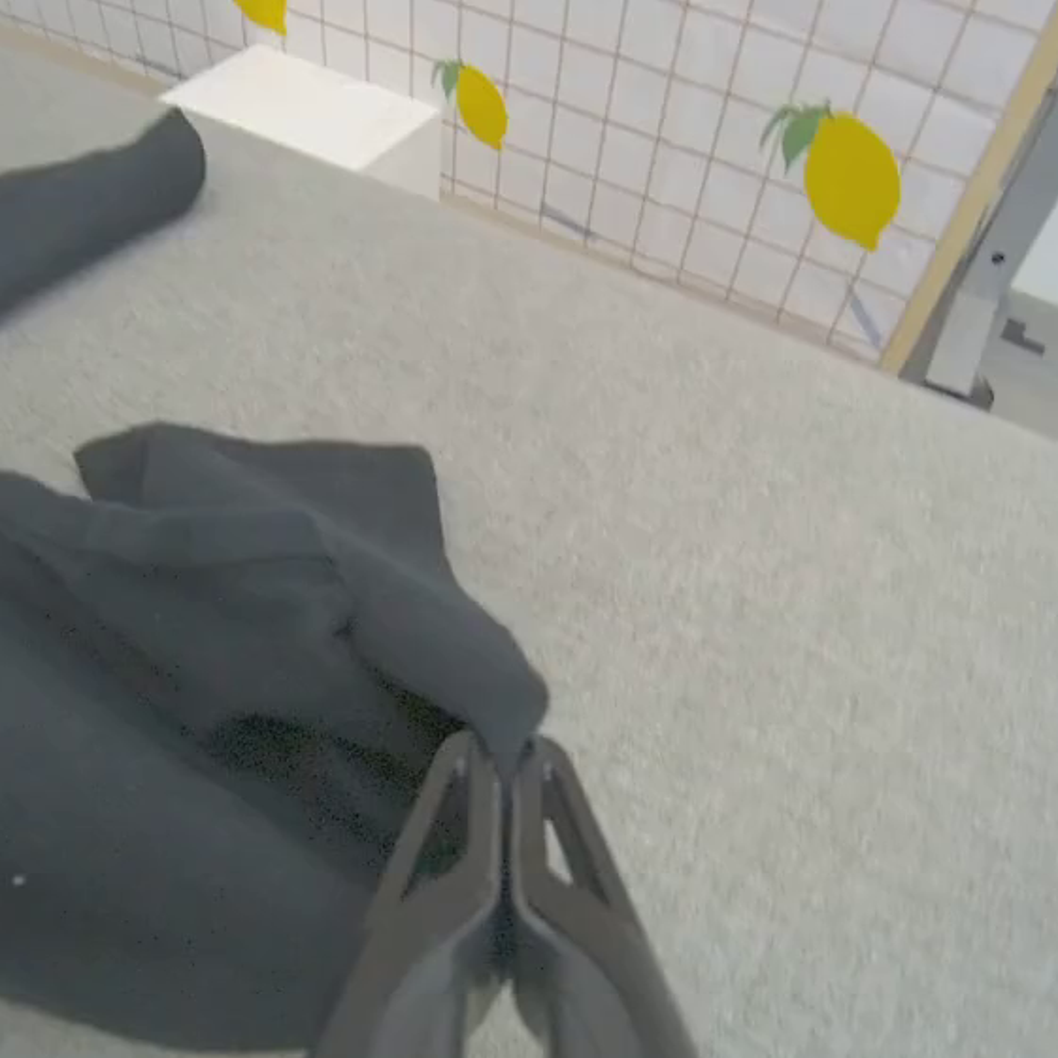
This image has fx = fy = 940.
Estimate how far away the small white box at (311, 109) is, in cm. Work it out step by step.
True size ≈ 24.5 cm
Endpoints: (205, 71), (439, 156)
Apparent size = sqrt((439 - 205)^2 + (156 - 71)^2) = 249 px
Depth = focal length * true size / apparent size = 940 * 24.5 / 249 = 92.5 cm
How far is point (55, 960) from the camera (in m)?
0.183
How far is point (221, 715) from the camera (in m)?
0.184
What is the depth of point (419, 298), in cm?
34.3
